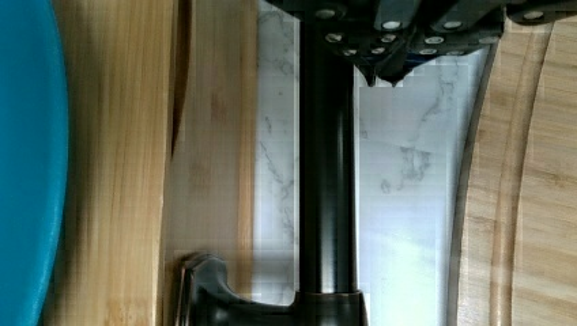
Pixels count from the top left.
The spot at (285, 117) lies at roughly 22.9 centimeters from the camera.
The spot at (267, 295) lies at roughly 21.5 centimeters from the camera.
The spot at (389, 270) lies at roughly 21.0 centimeters from the camera.
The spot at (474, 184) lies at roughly 20.7 centimeters from the camera.
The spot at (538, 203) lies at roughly 20.0 centimeters from the camera.
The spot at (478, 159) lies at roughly 20.9 centimeters from the camera.
